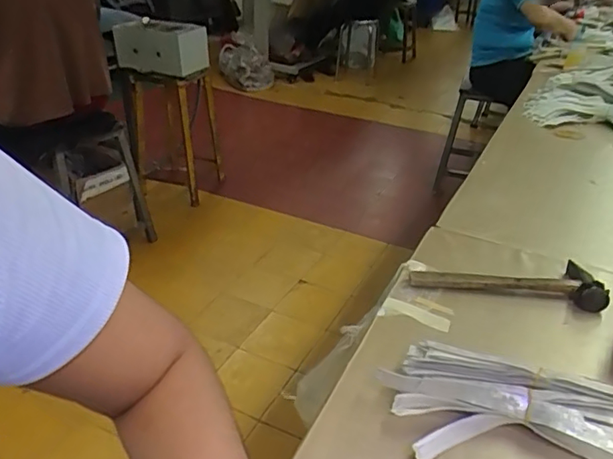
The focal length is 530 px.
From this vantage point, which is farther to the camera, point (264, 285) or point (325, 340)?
point (264, 285)

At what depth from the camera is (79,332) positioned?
26.7 centimetres

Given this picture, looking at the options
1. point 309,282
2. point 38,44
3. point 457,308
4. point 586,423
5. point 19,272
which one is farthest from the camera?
point 309,282

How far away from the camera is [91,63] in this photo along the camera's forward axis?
5.542 feet

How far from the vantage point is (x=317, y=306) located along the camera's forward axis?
1.740 m

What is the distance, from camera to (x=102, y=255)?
0.901ft

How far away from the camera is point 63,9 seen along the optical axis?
156.7 centimetres

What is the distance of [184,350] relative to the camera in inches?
14.45

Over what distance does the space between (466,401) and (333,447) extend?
0.131 metres

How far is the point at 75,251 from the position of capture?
258 mm

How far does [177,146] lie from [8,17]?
88.9 cm

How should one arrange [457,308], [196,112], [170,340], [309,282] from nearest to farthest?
1. [170,340]
2. [457,308]
3. [309,282]
4. [196,112]

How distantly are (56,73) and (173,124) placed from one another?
727mm

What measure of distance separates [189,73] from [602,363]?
6.111 ft

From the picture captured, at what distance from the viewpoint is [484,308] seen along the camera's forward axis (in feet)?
2.120

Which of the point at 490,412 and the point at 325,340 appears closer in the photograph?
the point at 490,412

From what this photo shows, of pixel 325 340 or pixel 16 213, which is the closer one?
pixel 16 213

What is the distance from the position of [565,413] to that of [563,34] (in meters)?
1.921

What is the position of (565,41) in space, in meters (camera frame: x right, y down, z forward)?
(0.974, -0.706, 1.915)

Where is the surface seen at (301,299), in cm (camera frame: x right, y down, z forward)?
(-1.4, 23.6, 177.9)

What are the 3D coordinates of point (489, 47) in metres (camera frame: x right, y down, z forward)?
(0.745, -0.743, 2.096)

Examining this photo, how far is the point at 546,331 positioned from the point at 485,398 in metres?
0.179

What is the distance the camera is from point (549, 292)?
65.4 centimetres
